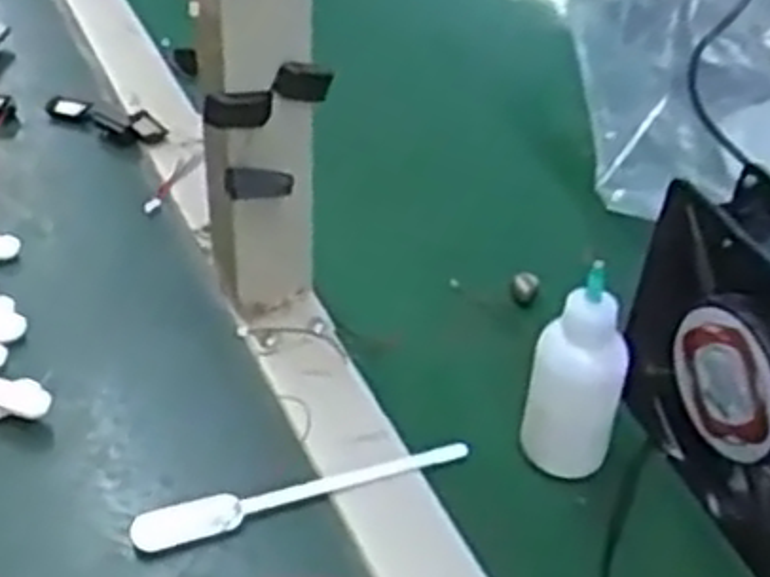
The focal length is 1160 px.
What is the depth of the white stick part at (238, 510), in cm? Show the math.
Edges: (129, 539), (466, 444)
Actual size ≈ 14.6 cm
Size in the image = √((466 − 129)² + (539 − 444)²) = 350 px
Distance from the camera = focal length × actual size / size in the image = 1160 × 14.6 / 350 = 48.4 cm
